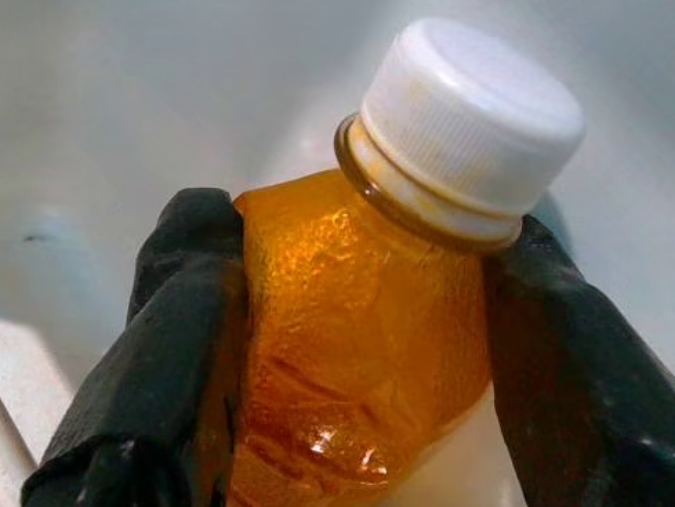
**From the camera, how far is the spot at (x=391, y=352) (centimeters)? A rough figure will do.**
8

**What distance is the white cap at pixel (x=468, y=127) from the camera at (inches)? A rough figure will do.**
3

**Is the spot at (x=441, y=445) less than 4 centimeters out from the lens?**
no

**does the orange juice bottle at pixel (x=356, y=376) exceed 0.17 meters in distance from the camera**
no

